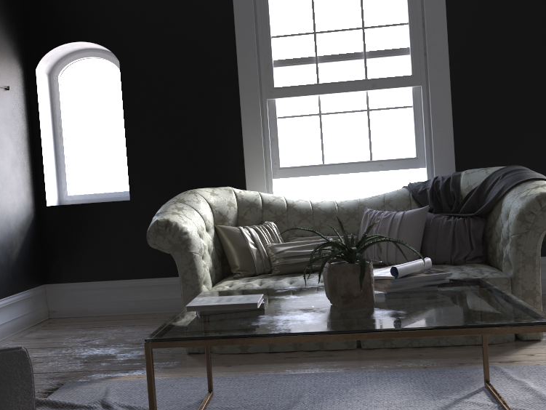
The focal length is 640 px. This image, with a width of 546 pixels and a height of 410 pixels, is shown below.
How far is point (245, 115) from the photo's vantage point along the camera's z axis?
19.1ft

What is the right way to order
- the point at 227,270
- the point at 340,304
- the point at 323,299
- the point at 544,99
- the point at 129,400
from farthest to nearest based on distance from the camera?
the point at 544,99, the point at 227,270, the point at 129,400, the point at 323,299, the point at 340,304

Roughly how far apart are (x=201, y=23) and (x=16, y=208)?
2.39 m

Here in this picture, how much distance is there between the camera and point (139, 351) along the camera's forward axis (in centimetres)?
454

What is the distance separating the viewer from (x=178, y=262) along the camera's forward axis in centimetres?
435

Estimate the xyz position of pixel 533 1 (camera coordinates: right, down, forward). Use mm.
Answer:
(2259, -1771, 5714)

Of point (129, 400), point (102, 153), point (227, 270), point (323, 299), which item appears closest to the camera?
point (323, 299)

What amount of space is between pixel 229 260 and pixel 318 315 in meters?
2.34

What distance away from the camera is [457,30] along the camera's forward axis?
5.77 metres

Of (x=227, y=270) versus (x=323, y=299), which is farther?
(x=227, y=270)

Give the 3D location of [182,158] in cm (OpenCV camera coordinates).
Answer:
(-85, -44, 601)

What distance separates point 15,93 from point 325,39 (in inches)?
113

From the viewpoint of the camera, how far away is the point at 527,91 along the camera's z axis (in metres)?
5.74

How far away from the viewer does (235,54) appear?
234 inches

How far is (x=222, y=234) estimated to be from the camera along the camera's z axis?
16.1 ft

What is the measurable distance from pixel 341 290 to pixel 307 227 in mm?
2617

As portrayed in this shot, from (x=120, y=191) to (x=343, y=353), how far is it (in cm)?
321

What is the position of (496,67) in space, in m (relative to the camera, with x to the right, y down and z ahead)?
(1.96, -1.21, 5.76)

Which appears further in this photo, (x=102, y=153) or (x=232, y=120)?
(x=102, y=153)

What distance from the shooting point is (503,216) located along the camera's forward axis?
4.47 m

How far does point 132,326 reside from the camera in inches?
215

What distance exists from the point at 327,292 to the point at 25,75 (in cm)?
455

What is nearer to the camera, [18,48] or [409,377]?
[409,377]
